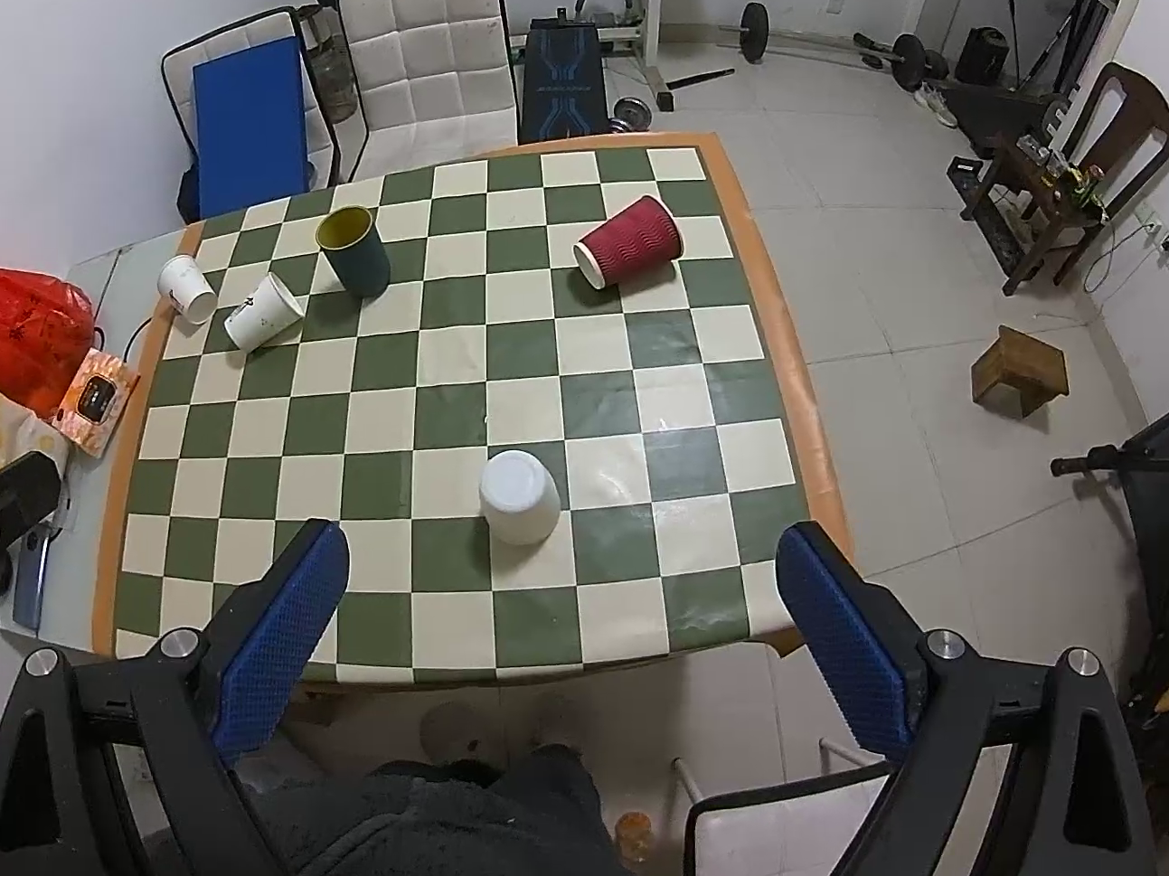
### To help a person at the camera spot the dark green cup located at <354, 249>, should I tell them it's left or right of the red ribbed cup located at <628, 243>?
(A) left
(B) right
A

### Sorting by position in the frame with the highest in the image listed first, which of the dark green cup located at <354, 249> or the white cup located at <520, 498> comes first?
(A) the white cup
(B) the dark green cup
B

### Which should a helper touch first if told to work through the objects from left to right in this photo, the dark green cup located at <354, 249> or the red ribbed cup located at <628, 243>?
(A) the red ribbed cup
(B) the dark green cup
B

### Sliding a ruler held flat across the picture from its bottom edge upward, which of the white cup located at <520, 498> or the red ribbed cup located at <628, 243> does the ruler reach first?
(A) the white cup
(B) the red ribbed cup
A

